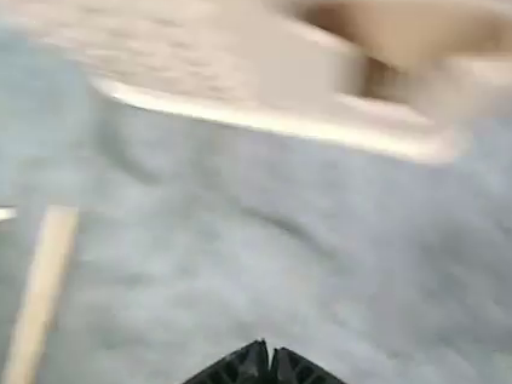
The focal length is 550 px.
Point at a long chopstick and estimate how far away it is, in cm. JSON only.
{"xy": [27, 333], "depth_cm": 22.8}
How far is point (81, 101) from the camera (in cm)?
22.1
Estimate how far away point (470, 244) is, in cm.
21.7
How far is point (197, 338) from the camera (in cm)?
22.4
